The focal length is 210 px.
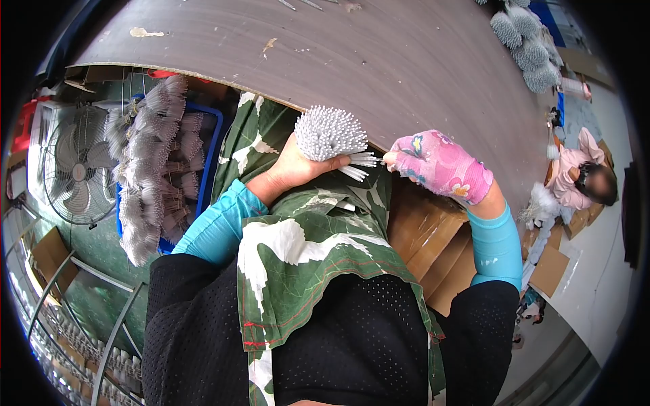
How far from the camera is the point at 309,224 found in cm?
24.1

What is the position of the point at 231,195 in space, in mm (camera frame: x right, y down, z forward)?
(-127, -27, 275)

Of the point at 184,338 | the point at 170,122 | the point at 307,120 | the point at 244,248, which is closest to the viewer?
the point at 184,338

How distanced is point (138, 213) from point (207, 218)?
43.0 centimetres

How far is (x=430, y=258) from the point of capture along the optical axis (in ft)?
1.446

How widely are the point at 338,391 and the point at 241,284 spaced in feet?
0.400

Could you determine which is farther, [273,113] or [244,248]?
[273,113]

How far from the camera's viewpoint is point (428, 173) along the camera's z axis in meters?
0.200

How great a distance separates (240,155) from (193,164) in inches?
16.94

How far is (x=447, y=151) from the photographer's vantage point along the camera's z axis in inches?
7.24

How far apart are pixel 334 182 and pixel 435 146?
206 mm

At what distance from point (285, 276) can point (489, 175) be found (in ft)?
0.787

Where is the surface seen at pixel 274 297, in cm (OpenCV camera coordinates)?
(-4.1, 7.2, 16.9)

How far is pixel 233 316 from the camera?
15.1 centimetres

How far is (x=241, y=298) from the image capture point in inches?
6.07

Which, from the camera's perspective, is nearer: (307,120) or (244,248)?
(244,248)

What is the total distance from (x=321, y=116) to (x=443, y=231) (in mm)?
400

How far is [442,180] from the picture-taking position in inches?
7.55

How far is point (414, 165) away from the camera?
211 millimetres

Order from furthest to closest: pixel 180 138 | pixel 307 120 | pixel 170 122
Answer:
pixel 180 138 > pixel 170 122 > pixel 307 120

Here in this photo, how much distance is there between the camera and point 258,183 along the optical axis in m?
0.289

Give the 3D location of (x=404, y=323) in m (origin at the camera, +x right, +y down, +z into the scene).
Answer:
(0.083, 0.109, 0.176)

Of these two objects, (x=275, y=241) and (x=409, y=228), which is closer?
(x=275, y=241)
